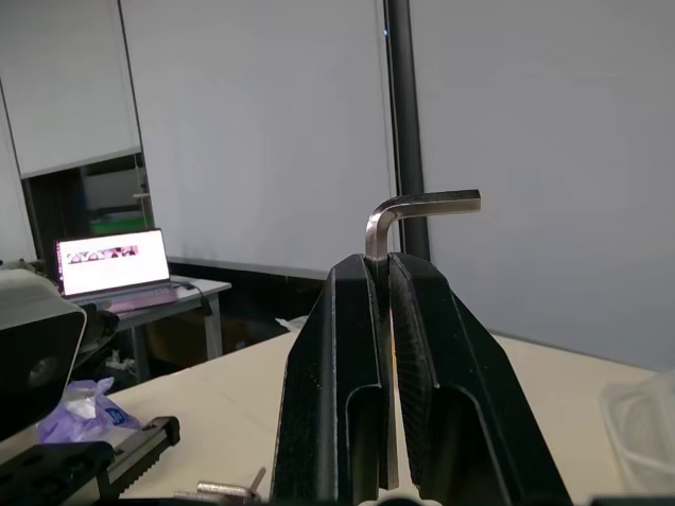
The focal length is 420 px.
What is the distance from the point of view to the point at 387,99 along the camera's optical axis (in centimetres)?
95.9

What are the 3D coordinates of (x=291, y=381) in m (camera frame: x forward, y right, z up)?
(0.064, -0.007, -0.020)

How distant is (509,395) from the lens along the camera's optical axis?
2.44 inches

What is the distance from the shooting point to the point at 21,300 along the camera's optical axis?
119 mm

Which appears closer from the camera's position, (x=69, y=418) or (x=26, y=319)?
(x=26, y=319)

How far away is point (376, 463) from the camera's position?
0.07m

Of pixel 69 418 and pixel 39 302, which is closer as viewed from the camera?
pixel 39 302

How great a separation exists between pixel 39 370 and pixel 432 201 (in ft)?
0.41

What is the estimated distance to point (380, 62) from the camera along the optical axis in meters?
0.95

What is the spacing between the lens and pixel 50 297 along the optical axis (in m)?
0.13

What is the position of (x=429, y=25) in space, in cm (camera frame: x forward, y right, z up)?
(84.9, 18.7, 46.3)

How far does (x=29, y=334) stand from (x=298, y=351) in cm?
9.4

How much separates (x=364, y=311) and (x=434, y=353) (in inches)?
0.54

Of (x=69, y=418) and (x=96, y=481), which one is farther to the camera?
(x=69, y=418)

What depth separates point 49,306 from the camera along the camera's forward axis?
0.12m

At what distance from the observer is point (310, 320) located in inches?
2.88

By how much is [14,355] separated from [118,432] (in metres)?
0.38

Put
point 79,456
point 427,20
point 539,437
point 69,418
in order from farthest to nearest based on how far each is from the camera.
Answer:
point 427,20 → point 69,418 → point 79,456 → point 539,437

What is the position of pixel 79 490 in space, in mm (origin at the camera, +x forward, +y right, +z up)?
(110, -69, -64)

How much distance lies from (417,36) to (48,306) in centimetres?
91.4

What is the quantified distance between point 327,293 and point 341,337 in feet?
0.05

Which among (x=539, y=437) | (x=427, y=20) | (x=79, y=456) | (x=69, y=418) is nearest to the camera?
(x=539, y=437)

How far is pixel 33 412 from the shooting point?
129 mm
